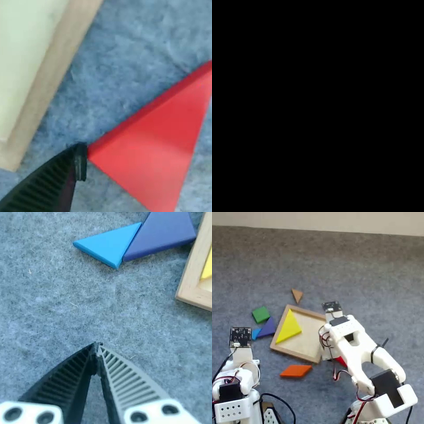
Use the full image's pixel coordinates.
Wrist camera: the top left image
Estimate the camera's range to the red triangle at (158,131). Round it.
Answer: Looks like 10 cm.
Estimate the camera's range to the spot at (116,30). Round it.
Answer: Looks like 9 cm.
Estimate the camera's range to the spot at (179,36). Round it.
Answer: Looks like 9 cm.
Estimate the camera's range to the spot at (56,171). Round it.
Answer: Looks like 10 cm.
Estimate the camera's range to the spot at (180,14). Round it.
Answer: Looks like 9 cm.
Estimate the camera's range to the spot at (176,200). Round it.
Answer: Looks like 12 cm.
